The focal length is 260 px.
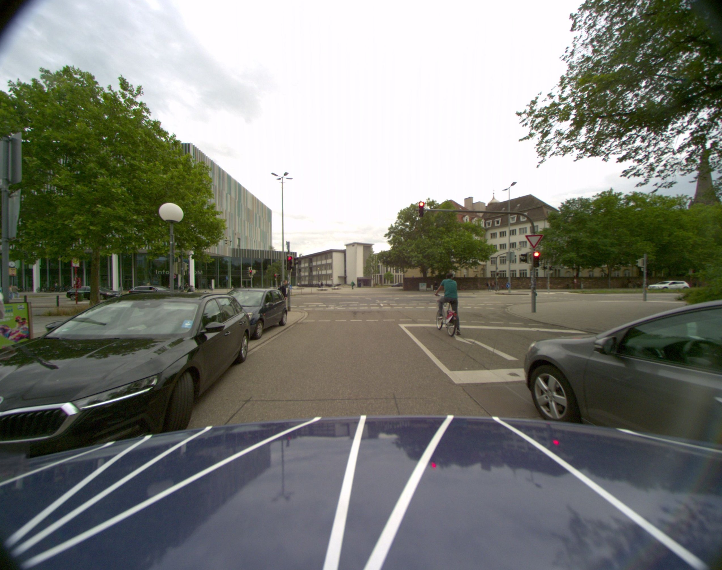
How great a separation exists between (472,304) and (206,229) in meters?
17.6

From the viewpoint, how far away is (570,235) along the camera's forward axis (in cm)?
4481

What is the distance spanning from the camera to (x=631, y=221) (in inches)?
1740

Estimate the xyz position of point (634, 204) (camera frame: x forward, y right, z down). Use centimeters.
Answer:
(5368, 5778, -1705)

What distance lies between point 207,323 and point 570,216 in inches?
2447

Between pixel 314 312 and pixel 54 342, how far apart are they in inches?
476

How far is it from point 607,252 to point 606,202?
39.6ft

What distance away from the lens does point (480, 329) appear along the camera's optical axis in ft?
30.4

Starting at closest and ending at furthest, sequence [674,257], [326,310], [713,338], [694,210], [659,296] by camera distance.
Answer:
[713,338] → [326,310] → [659,296] → [674,257] → [694,210]

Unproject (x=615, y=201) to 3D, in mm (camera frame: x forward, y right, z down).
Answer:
(44974, 44995, -14696)

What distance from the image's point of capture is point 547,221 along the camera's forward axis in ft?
181

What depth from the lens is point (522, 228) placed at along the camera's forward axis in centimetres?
5957

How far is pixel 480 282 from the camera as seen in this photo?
150 feet

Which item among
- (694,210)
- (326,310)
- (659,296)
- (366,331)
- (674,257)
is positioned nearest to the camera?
(366,331)

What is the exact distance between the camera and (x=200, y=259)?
46.9 feet

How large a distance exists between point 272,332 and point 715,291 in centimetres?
1687

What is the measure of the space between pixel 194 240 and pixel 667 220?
6540cm

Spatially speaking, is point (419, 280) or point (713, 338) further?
point (419, 280)

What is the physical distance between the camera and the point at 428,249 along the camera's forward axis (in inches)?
1621

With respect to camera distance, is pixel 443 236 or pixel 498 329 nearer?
pixel 498 329

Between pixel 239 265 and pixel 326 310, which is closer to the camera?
pixel 326 310

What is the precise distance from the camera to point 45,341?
3001mm

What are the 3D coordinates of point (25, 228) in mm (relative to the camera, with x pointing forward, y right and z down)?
(10873, -13894, -2322)
